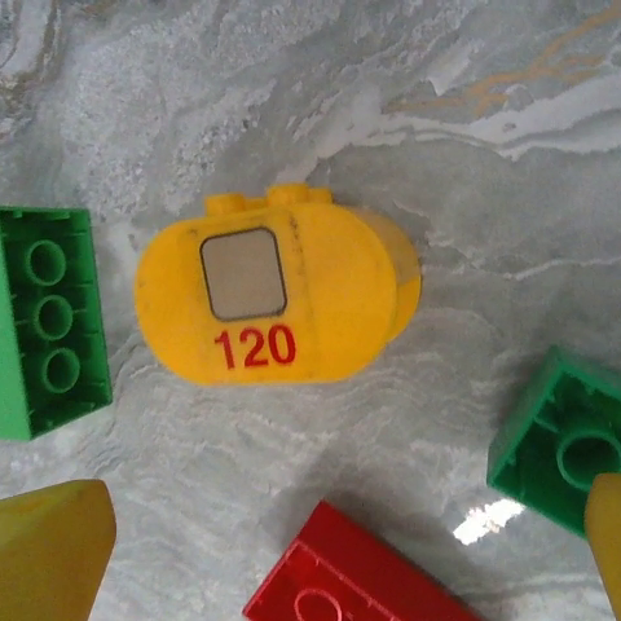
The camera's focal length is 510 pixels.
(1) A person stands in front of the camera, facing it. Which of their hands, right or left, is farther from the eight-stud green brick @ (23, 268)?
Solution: left
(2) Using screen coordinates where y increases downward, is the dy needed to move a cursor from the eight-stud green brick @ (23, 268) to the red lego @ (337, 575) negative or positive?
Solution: positive
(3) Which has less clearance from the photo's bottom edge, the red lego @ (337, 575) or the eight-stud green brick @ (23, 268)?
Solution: the red lego
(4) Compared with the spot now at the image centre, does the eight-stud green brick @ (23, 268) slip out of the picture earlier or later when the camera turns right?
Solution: earlier
